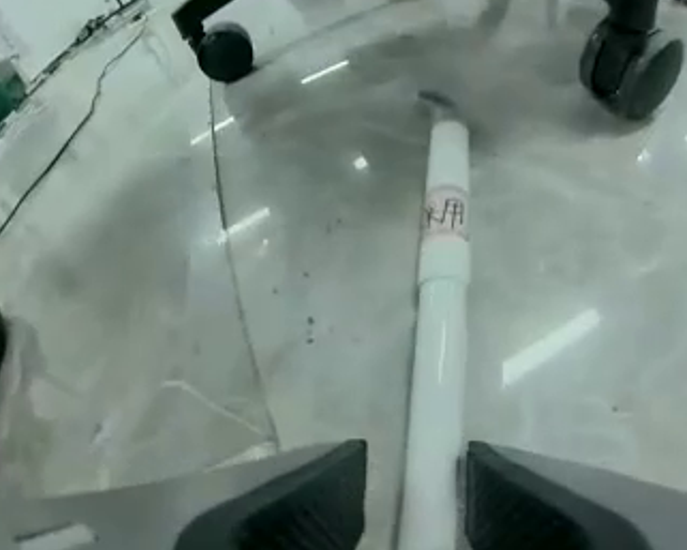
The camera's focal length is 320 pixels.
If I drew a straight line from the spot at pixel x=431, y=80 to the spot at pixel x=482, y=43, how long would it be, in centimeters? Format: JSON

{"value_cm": 8.3}

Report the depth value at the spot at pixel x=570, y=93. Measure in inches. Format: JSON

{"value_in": 7.6}

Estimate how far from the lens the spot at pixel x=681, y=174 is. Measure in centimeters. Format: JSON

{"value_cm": 13.1}

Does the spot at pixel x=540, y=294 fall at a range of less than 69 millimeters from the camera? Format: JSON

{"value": false}

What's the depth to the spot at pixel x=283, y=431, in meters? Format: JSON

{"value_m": 0.154}

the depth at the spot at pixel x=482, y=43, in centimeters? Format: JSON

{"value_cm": 25.7}

